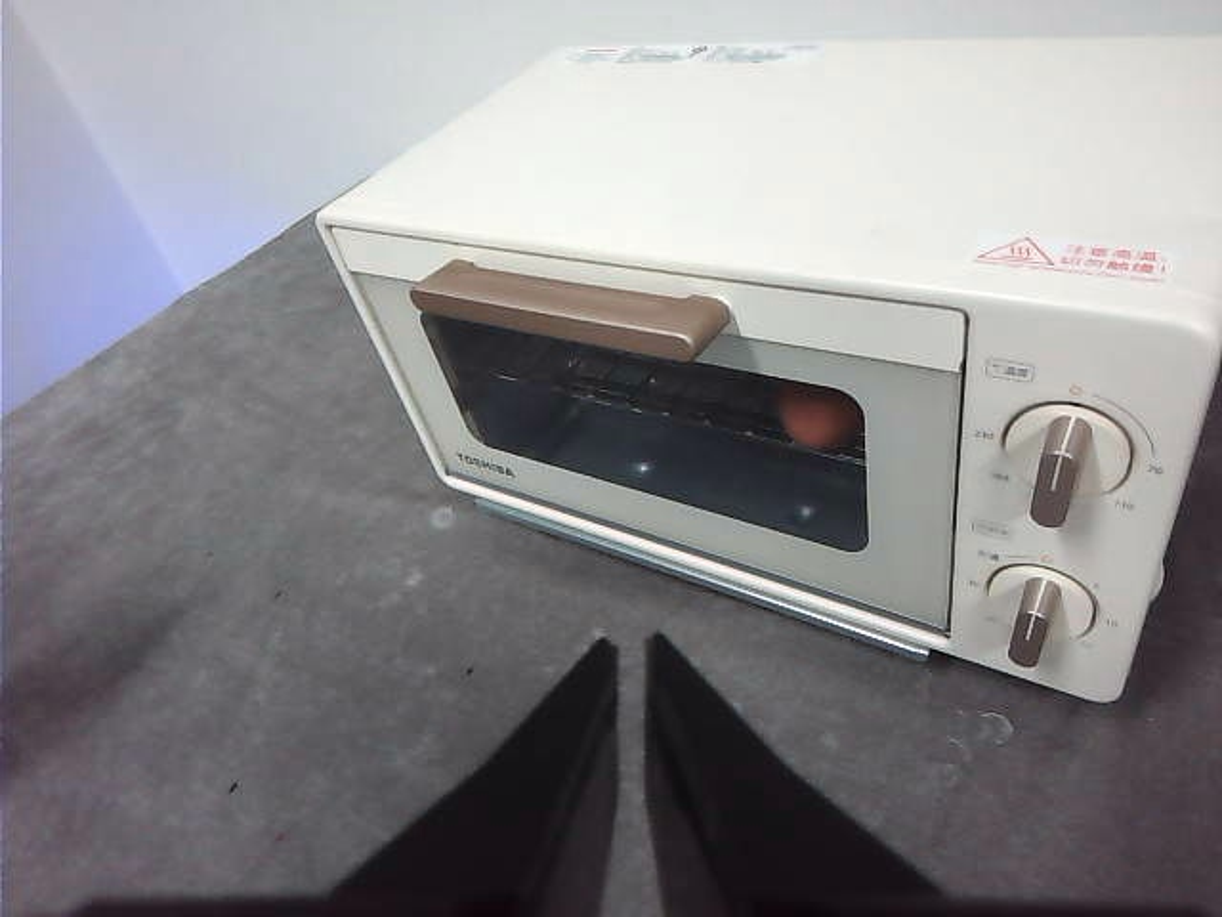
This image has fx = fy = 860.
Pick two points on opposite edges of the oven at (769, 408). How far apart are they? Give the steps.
Actual size ~ 28.2 cm
Endpoints: (769, 46), (769, 606)
Apparent size = 606 - 46 = 560 px
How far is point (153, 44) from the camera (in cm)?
101.7
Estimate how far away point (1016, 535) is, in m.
0.30
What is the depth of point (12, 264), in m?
1.16
